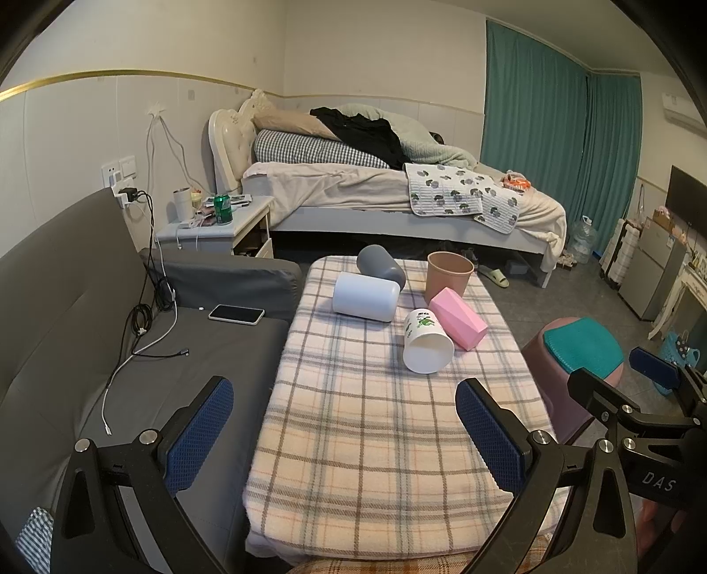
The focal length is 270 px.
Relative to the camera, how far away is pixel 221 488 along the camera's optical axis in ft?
1.241

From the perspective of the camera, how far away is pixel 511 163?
2.354m

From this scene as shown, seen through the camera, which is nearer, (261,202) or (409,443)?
(409,443)

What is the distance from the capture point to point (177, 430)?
68 mm

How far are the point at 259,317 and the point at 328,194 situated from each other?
851 millimetres

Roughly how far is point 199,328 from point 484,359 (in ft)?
2.388

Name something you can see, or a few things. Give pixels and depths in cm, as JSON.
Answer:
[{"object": "plaid-clothed worktop", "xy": [376, 441], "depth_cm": 28.9}, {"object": "tan cup", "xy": [448, 276], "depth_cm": 44.8}]

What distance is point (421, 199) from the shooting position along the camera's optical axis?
1.303m

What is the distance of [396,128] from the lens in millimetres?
1569

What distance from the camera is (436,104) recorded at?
81.56 inches

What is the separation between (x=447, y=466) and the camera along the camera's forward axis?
256 mm

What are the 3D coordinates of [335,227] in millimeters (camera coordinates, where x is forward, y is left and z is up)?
(1414, 45, 401)

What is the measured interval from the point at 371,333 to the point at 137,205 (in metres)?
0.980

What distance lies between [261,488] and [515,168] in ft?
11.292

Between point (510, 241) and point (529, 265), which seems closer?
point (510, 241)

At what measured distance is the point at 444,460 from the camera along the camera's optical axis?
0.263 m

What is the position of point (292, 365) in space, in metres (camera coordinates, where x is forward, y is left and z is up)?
(0.381, 0.074, -0.091)

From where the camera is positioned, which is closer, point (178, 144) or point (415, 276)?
point (415, 276)
